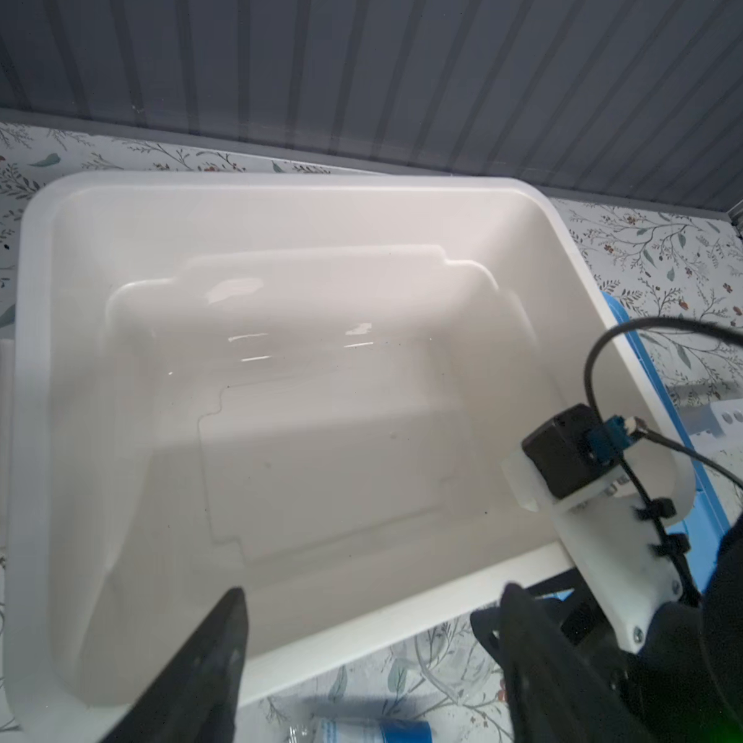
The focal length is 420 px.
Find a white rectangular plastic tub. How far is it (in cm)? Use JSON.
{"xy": [299, 349], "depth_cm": 39.1}
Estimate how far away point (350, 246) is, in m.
0.306
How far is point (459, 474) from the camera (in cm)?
38.8
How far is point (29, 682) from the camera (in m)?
0.137
